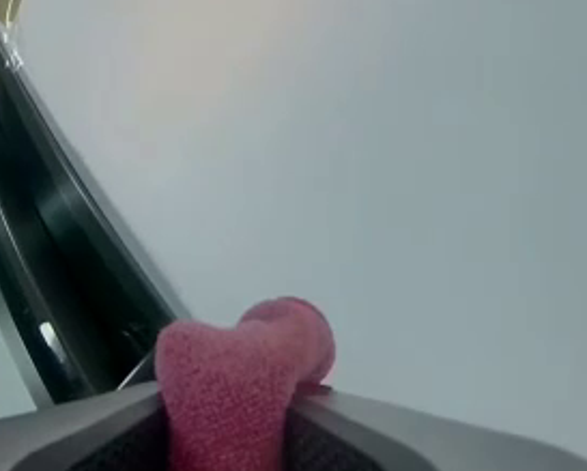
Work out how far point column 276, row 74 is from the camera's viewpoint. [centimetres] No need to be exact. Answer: About 18 cm
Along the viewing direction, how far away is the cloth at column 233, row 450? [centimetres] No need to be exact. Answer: About 8 cm
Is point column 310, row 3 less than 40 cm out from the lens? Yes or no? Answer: Yes
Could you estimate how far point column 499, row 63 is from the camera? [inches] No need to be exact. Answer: About 6 in
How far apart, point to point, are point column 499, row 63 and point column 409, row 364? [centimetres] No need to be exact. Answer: About 15 cm
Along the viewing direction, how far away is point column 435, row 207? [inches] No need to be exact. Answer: About 6 in
